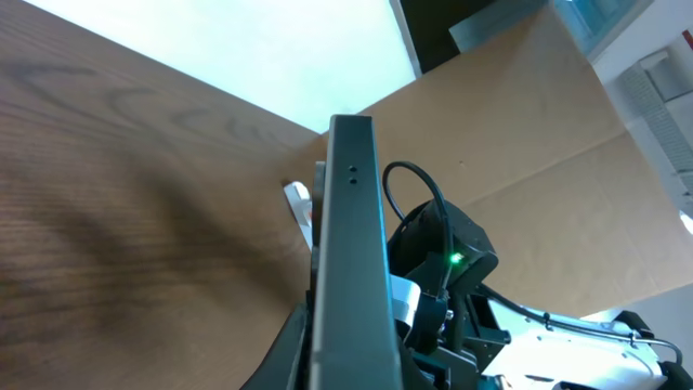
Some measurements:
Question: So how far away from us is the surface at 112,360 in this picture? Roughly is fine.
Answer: Somewhere near 0.29 m.

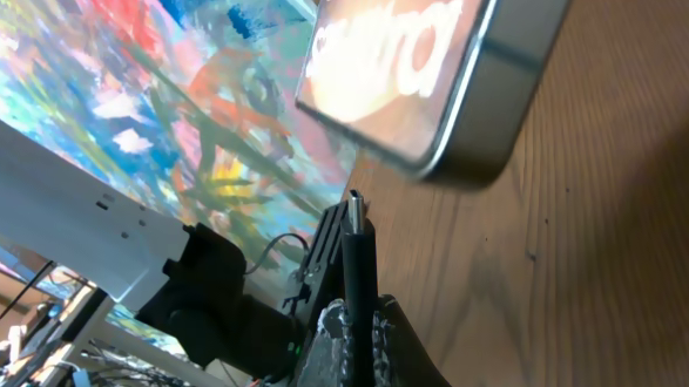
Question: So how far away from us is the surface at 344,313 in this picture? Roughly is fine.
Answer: Somewhere near 0.09 m.

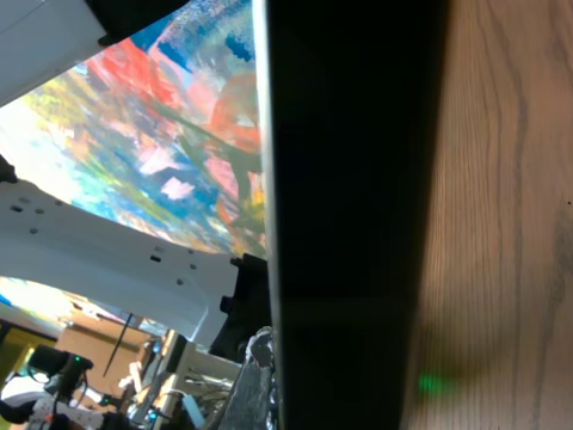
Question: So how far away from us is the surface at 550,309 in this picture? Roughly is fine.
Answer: Somewhere near 0.25 m.

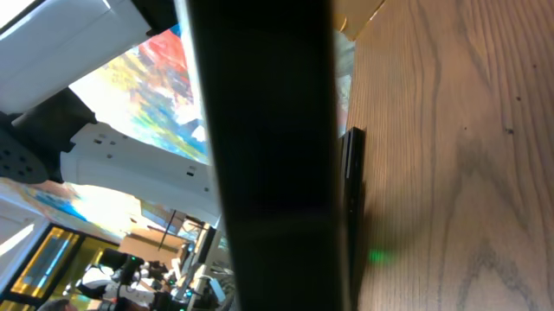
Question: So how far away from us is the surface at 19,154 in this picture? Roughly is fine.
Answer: Somewhere near 0.27 m.

